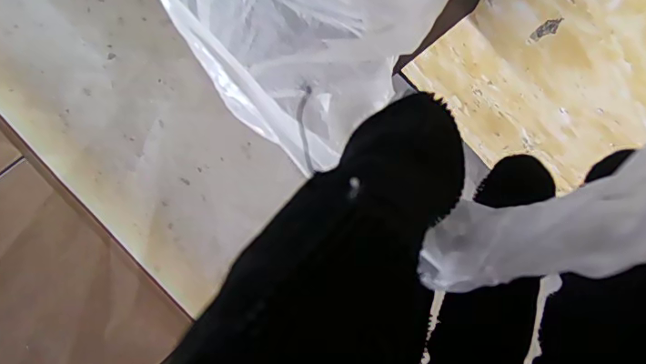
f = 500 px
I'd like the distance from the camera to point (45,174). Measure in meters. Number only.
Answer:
0.522
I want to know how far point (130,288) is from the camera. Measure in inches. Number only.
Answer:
19.3
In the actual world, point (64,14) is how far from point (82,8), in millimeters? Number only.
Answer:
18
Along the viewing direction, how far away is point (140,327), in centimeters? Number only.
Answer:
48.1
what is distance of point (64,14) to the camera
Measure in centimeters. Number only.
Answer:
57.7
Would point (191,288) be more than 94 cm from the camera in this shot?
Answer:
No
